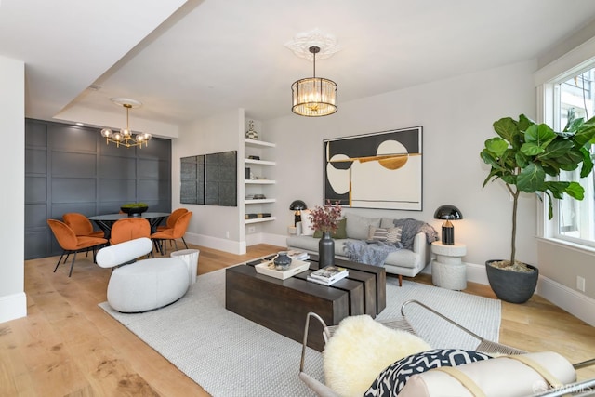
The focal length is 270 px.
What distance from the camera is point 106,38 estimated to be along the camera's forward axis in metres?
2.20

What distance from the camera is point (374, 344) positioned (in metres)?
1.35

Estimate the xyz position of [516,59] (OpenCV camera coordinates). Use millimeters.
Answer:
(2555, -1627, 3125)

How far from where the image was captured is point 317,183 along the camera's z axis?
5059 millimetres

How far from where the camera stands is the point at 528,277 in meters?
2.71

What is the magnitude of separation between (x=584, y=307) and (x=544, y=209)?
1.01 m

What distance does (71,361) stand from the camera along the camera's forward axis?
192 centimetres

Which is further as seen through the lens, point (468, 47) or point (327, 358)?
point (468, 47)

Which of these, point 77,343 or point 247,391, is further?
point 77,343

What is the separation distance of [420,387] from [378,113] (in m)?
4.29

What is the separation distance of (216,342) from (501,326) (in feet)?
8.09

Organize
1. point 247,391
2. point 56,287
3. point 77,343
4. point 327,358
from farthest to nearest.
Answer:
point 56,287
point 77,343
point 247,391
point 327,358

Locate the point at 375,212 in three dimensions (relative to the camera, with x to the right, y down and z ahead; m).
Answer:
(1.28, 0.23, 4.41)

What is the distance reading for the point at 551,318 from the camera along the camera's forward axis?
250 cm

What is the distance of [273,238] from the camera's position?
19.0ft

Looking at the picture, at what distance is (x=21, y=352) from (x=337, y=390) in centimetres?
243

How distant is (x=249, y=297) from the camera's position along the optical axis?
250 cm

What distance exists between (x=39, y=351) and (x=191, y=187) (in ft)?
14.1

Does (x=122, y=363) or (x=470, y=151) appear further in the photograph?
(x=470, y=151)

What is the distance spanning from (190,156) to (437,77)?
500 cm

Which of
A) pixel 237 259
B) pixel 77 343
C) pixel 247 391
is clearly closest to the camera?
pixel 247 391

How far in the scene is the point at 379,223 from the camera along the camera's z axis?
162 inches

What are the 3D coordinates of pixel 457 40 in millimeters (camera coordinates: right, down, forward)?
(1633, -1609, 2727)
